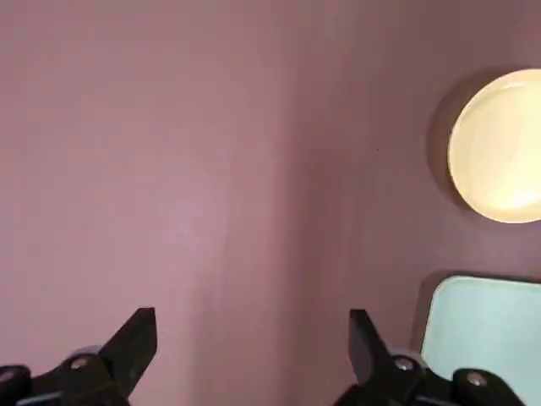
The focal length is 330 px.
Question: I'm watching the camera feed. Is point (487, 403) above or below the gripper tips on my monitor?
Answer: Below.

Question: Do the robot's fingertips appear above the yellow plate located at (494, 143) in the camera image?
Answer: No.

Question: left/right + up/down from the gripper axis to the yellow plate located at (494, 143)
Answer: 0.287 meters right, 0.099 meters up.

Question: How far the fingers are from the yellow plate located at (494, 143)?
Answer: 0.410 meters.

